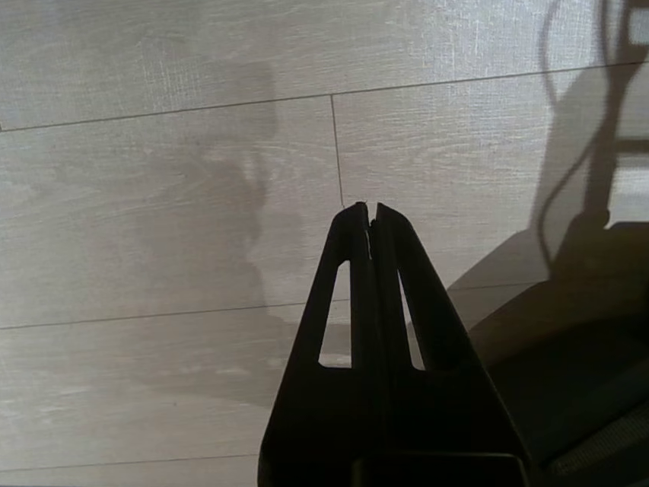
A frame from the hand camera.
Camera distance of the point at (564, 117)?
Approx. 415 mm

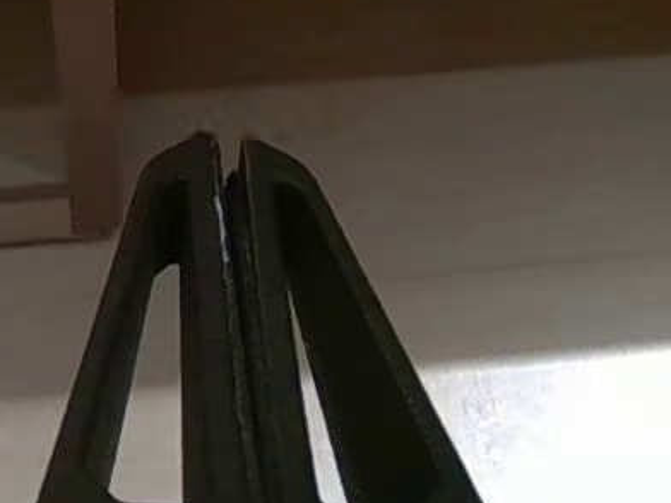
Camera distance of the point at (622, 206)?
Approx. 921 mm

